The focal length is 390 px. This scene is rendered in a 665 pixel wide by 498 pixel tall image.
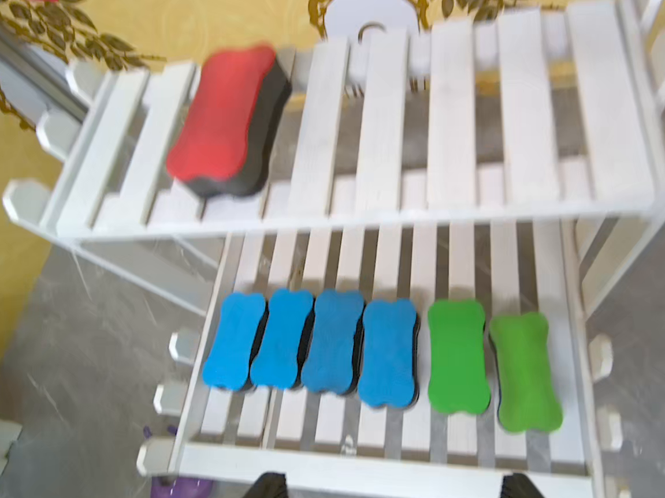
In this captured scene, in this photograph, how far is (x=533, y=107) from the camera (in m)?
0.159

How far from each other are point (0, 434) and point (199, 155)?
54.1 cm

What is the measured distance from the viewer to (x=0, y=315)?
653 mm

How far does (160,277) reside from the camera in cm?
29.3

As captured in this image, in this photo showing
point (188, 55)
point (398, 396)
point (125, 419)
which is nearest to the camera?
point (398, 396)

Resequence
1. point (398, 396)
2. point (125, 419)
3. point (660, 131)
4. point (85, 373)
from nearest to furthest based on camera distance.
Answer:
point (660, 131)
point (398, 396)
point (125, 419)
point (85, 373)

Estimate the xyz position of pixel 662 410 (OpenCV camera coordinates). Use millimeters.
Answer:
(298, 136, 308)

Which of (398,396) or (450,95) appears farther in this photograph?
(398,396)

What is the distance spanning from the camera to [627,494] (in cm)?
17.1

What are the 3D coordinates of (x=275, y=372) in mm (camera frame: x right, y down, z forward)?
(-39, 85, 288)

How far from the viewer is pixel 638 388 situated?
0.321 m

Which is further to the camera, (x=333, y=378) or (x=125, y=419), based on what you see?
(x=125, y=419)

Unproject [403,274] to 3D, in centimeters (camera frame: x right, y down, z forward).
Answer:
(6.0, 2.0, 31.3)

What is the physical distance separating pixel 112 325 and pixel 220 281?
30.6 centimetres

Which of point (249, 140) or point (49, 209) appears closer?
point (249, 140)

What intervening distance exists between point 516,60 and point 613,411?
176mm

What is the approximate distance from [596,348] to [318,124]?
195mm

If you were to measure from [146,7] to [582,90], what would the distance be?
0.590m

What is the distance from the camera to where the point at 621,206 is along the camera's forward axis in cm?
13.4

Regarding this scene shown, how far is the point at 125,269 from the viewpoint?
26.8 cm

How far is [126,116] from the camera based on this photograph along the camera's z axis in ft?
0.810

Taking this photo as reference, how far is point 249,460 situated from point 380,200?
0.207 meters

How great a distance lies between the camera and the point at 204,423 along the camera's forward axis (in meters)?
0.310
